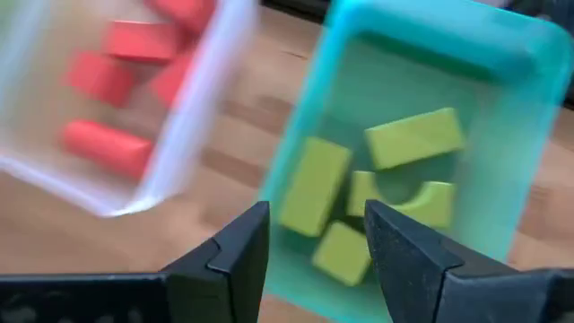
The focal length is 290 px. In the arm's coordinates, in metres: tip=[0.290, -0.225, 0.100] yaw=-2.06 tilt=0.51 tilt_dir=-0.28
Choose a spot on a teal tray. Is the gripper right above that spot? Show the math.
Teal tray: pixel (395, 73)
Where the gripper would land: (322, 208)
Gap right in the image ≈ 0.059 m
Gap up in the image ≈ 0.103 m
Image right, in the arm's axes = (cos(yaw), sin(yaw)) = (cos(-2.06), sin(-2.06)) = (-0.470, -0.883)
Image up, in the arm's axes = (-sin(yaw), cos(yaw)) = (0.883, -0.470)
Move = gap right · image right + gap up · image up = 0.059 · (-0.470, -0.883) + 0.103 · (0.883, -0.470) = (0.063, -0.101) m
New position = tip + move = (0.290, -0.225) + (0.063, -0.101) = (0.353, -0.326) m
Length of the move = √(0.063² + (-0.101)²) = 0.119 m
Lined up (within 0.02 m)? 0.119 ≥ 0.02, so no
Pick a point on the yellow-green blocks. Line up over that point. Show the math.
Yellow-green blocks: pixel (408, 135)
Where the gripper would land: (322, 208)
Gap right in the image ≈ 0.058 m
Gap up in the image ≈ 0.048 m
Image right, in the arm's axes = (cos(yaw), sin(yaw)) = (cos(-2.06), sin(-2.06)) = (-0.470, -0.883)
Image up, in the arm's axes = (-sin(yaw), cos(yaw)) = (0.883, -0.470)
Move = gap right · image right + gap up · image up = 0.058 · (-0.470, -0.883) + 0.048 · (0.883, -0.470) = (0.015, -0.074) m
New position = tip + move = (0.290, -0.225) + (0.015, -0.074) = (0.305, -0.299) m
Length of the move = √(0.015² + (-0.074)²) = 0.076 m
Already lined up (within 0.02 m)? 0.076 ≥ 0.02, so no
